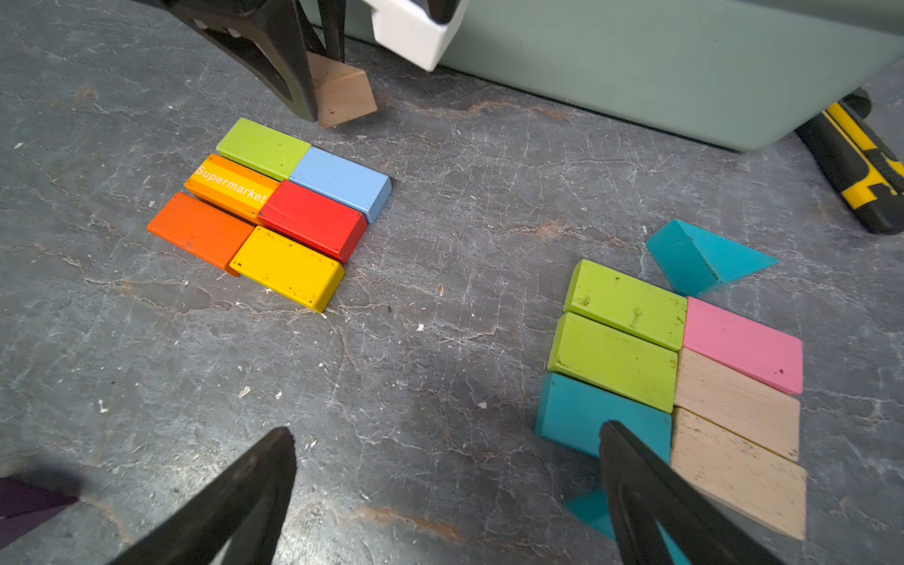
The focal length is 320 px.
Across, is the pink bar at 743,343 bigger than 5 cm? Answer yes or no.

no

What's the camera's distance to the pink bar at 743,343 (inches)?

~6.7 in

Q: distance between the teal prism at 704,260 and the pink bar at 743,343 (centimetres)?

~4.6 cm

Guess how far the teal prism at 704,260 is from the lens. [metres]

~0.172 m

